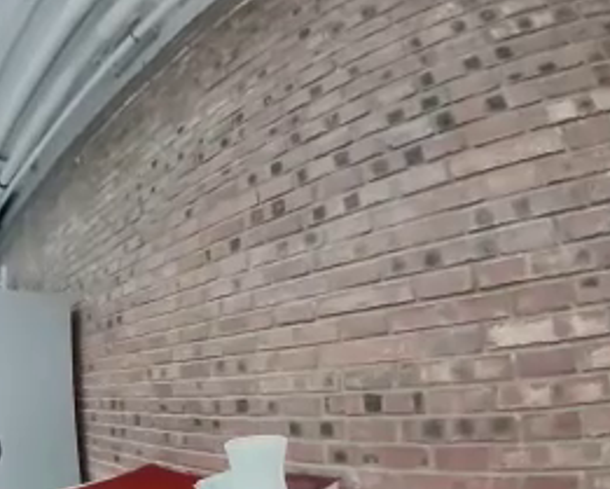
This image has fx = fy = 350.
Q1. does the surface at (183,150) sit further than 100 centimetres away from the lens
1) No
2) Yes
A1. 2

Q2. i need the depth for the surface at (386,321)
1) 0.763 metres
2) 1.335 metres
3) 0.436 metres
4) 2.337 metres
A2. 1

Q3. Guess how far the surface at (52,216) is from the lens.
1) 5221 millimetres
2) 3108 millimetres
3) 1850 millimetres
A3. 3

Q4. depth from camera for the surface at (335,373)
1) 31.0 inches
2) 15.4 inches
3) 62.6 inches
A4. 1

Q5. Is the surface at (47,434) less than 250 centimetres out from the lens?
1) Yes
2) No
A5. 1

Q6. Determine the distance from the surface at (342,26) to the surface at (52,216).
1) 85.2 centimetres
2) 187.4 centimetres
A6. 2

